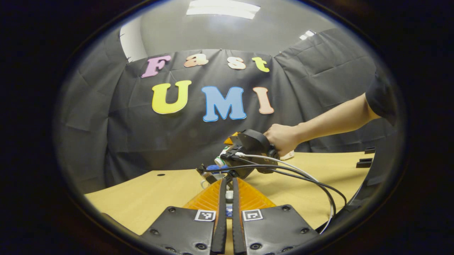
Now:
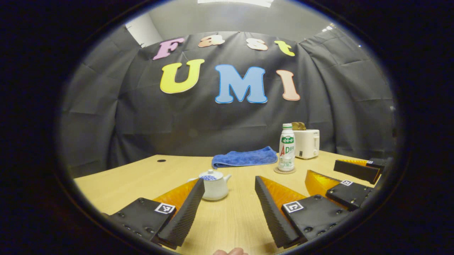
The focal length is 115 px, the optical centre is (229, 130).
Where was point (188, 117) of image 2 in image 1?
[180, 135]
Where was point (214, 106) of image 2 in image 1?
[202, 125]
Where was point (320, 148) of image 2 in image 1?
[296, 150]
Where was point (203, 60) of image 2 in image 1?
[190, 81]
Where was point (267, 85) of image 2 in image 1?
[246, 102]
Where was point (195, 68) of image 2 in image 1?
[184, 90]
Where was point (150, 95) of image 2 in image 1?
[143, 114]
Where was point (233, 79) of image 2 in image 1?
[217, 99]
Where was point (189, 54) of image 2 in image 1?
[176, 73]
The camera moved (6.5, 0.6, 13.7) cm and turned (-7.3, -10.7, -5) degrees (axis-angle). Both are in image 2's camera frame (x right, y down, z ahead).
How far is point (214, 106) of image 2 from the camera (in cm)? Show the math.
Match in image 1: (202, 125)
Lens distortion: small
With the camera's turn undone = (202, 125) rotated by (7.3, 10.7, 5) degrees = (225, 109)
Shift in x = 225 - 214 = 11 px
Pixels from centre = 225 - 229 = -4 px
Depth = (focal length * move right - pixels from centre * move ahead) / shift = (115 * 6.5 - (-4) * 13.7) / 11 = (747.5 - (-54.8)) / 11 = 802.3 / 11 = 72.9 cm
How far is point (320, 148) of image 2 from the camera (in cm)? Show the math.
Match in image 1: (296, 150)
Lens distortion: too large to triangulate
Depth ~ 67.9 cm
